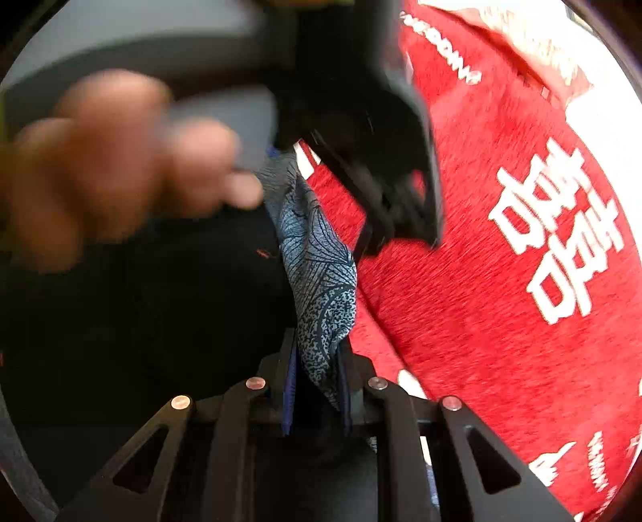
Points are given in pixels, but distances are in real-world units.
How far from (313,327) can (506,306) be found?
0.997 feet

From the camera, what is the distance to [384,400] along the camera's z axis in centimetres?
6.9

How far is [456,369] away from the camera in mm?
301

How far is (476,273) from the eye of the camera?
0.928 feet

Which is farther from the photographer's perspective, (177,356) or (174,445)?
(177,356)

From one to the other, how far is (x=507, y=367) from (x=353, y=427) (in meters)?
0.34

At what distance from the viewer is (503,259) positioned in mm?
267

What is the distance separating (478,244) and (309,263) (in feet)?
0.92

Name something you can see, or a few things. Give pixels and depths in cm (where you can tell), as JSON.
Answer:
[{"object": "patterned waistband", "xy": [321, 273], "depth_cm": 12.7}, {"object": "red blanket", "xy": [522, 261], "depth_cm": 25.3}, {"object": "pants", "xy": [141, 321]}]

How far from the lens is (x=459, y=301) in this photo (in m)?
0.29

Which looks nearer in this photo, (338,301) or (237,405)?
(237,405)

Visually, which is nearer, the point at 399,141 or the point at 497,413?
the point at 399,141

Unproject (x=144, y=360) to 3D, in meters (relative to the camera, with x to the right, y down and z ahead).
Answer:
(-0.105, 0.054, 0.120)

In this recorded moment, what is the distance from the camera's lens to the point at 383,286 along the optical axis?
0.36 m

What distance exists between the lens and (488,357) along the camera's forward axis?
0.27m

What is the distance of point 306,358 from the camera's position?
0.366ft

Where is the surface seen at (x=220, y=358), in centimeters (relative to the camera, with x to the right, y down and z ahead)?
(-5.5, 5.0, 13.2)

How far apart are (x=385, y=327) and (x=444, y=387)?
5.58 inches
